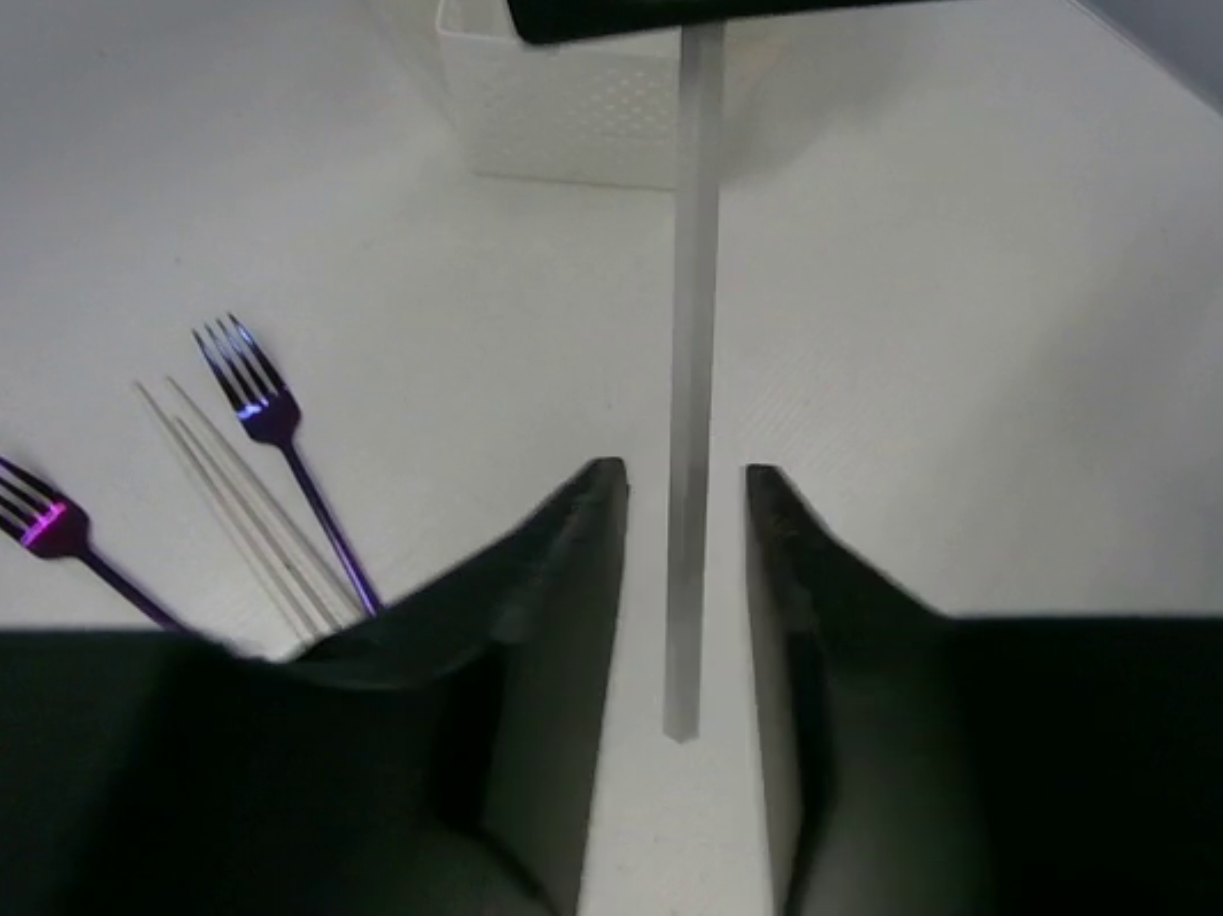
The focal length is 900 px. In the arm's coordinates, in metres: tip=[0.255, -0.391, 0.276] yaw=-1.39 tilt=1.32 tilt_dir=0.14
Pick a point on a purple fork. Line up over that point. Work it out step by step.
Purple fork: pixel (35, 513)
Where the gripper would land: (685, 481)
Error right in the picture ≈ -0.240 m
Error up in the picture ≈ 0.055 m, ignoring height (the point only appears below the landing spot because of the viewpoint)
Picture right, in the arm's axes = (cos(yaw), sin(yaw)) = (cos(-1.39), sin(-1.39)) = (0.180, -0.984)
Picture up, in the arm's axes = (-sin(yaw), cos(yaw)) = (0.984, 0.180)
Move = error right × picture right + error up × picture up = -0.240 × (0.180, -0.984) + 0.055 × (0.984, 0.180) = (0.011, 0.246) m
Target = tip + move = (0.255, -0.391) + (0.011, 0.246) = (0.266, -0.145) m
Distance to move = √(0.011² + 0.246²) = 0.246 m
Lined up before the move (within 0.02 m)? 0.246 ≥ 0.02, so no
